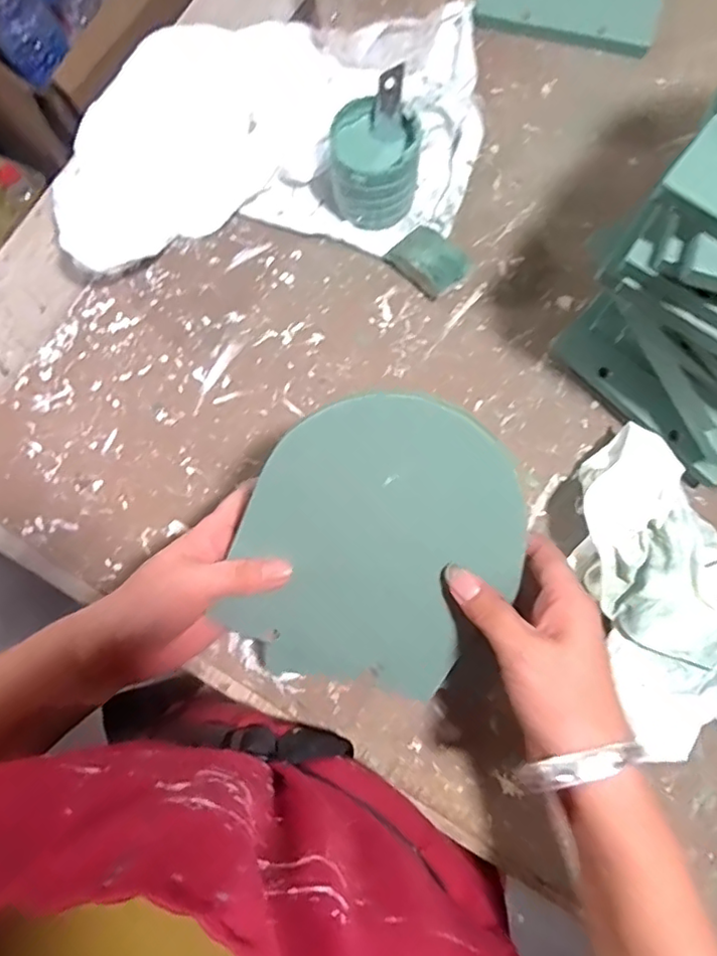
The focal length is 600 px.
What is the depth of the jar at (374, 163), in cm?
44.6
